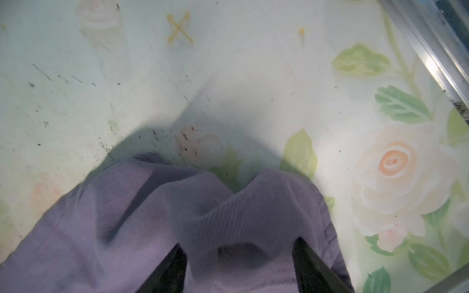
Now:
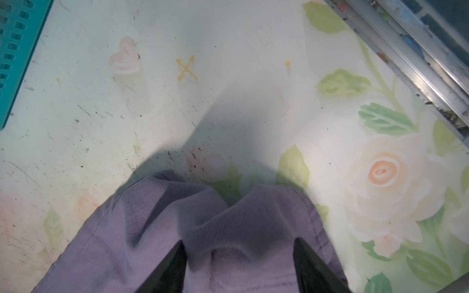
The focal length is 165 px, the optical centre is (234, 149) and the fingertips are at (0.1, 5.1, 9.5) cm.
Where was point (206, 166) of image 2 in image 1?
[199, 149]
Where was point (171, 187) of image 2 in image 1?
[157, 171]
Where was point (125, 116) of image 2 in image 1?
[99, 82]
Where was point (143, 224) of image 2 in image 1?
[120, 216]
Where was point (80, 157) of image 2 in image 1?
[37, 133]
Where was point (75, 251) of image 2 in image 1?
[30, 249]
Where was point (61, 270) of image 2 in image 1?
[12, 271]
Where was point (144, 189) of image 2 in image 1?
[123, 173]
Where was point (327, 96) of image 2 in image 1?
[343, 74]
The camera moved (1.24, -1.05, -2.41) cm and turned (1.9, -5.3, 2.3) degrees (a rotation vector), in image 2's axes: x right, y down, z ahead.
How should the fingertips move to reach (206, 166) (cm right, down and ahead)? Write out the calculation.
Match in image 1: (199, 149)
Lens distortion: small, but non-square pixels can throw off triangulation
Estimated depth ≈ 17.4 cm
Right of the camera ≈ -3.0 cm
Down from the camera ≈ 1.6 cm
From the fingertips = (right, down, depth) - fingertips = (-3.0, 1.6, 17.4) - (0.1, 5.1, 9.5) = (-3.1, -3.5, 7.9) cm
Between the fingers? no
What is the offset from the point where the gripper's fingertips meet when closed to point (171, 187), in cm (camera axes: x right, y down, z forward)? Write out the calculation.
Match in image 1: (157, 171)
Lens distortion: small
Without the rotation = (157, 171) rotated by (-1.9, 5.3, -2.3) degrees = (176, 178)
Disparity in y = 178 - 187 = -9 px, too small to triangulate
Estimated depth ≈ 16.1 cm
Right of the camera ≈ -6.2 cm
Down from the camera ≈ 3.5 cm
From the fingertips = (right, down, depth) - fingertips = (-6.2, 3.5, 16.1) - (0.1, 5.1, 9.5) = (-6.3, -1.6, 6.6) cm
Between the fingers? no
